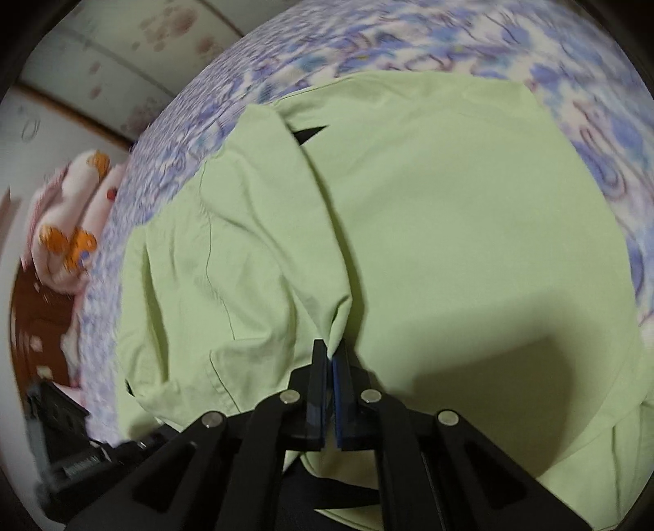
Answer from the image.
Q1. Is the separation between the point at (x=194, y=213) and the camera under 28 centimetres?
A1. Yes.

Q2. For the point at (x=276, y=427) and the point at (x=380, y=327), which is farther from the camera?
A2. The point at (x=380, y=327).

Q3. How far apart, point to point, are the point at (x=194, y=213) and the point at (x=380, y=327) in centimetres? Round it. Don't use digits.
A3. Twenty-one centimetres.

Q4. What is the distance between the camera and the point at (x=348, y=297) in centimetres? Round it. Don't use digits.
A4. Eleven centimetres.

Q5. From where the camera is, is the point at (x=211, y=367) the more distant one compared to the point at (x=289, y=425)?
A5. Yes.

Q6. how far apart the point at (x=211, y=367) and the point at (x=289, y=425)
[centimetres] Round it. Don't use digits.
A6. Ten centimetres.

Q7. how far away is the point at (x=533, y=232) from the point at (x=276, y=427)
[centimetres] Round it. Don't use digits.
A7. Twelve centimetres.

